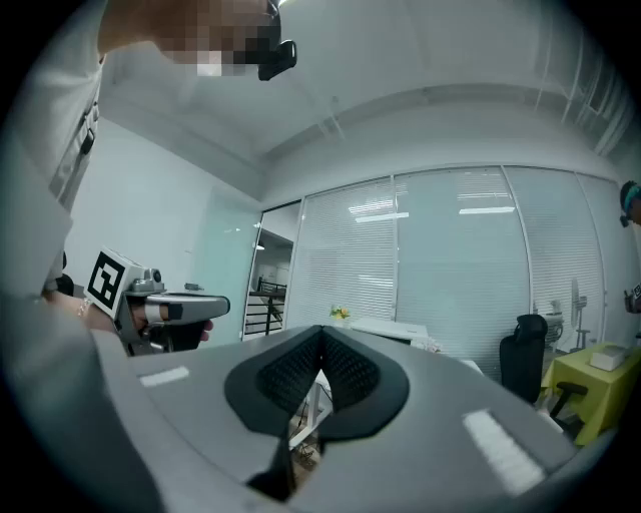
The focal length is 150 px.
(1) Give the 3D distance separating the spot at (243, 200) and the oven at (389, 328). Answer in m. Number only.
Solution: 2.43
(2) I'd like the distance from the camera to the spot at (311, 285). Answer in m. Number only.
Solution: 1.51
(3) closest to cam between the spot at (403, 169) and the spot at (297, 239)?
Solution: spot at (403, 169)
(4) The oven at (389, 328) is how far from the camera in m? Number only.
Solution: 0.76
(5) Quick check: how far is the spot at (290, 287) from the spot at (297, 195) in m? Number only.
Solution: 1.17
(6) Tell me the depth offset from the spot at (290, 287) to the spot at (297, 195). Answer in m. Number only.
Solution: 0.28
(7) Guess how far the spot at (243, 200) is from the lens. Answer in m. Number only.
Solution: 2.13
